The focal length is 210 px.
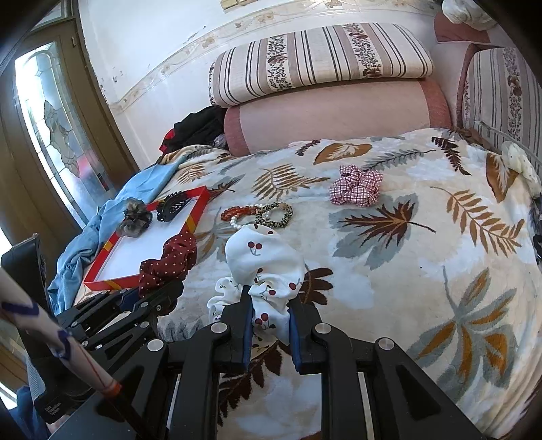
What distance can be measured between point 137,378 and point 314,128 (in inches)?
26.60

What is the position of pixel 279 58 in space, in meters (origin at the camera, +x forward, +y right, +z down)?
(0.478, 0.036, -0.549)

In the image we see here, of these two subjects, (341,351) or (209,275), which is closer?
(341,351)

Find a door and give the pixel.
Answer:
[44, 135]

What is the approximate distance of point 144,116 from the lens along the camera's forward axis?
100.6 cm

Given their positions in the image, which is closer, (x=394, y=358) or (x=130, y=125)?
(x=394, y=358)

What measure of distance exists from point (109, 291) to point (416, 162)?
661 millimetres

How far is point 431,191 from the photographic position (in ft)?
0.840

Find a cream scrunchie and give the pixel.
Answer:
(520,166)

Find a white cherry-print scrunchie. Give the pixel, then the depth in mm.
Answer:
[264, 267], 109 mm

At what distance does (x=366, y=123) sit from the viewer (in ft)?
1.664

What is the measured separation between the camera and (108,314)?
137 mm

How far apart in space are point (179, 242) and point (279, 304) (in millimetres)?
127

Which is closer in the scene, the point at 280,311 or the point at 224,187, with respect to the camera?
the point at 280,311

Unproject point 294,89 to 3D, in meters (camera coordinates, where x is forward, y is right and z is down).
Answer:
(0.531, 0.085, -0.451)

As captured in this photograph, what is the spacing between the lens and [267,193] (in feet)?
1.322

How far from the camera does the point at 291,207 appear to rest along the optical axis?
1.115ft

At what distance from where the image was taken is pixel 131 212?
1.408 ft

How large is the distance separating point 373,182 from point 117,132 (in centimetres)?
149.9

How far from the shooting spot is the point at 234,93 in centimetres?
55.7
